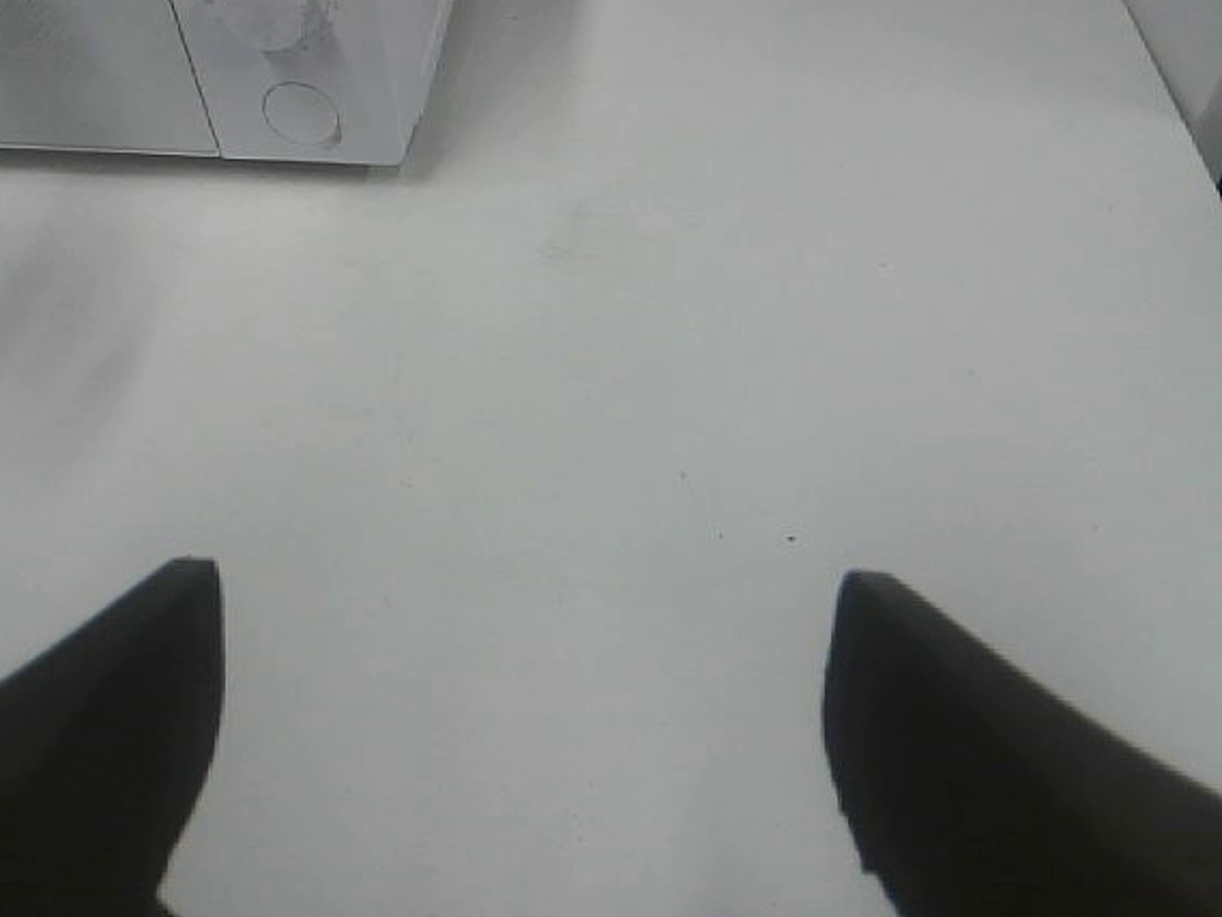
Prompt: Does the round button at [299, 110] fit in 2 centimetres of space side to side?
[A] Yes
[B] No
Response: B

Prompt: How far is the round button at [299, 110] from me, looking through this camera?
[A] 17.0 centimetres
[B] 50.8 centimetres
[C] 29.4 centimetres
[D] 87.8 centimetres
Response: B

